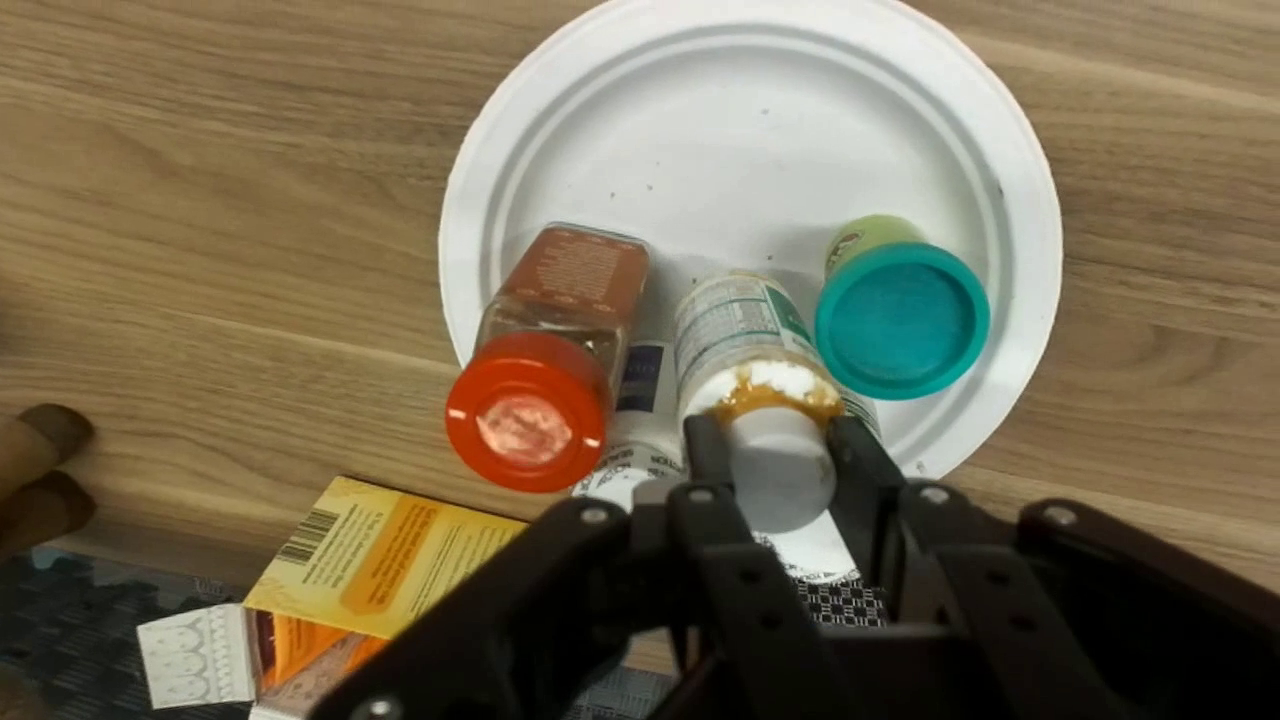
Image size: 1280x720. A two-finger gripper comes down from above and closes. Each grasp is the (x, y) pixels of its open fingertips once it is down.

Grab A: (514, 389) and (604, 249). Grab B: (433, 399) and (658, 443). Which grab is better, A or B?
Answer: B

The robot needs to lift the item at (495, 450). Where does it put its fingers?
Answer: [[442, 355], [658, 389]]

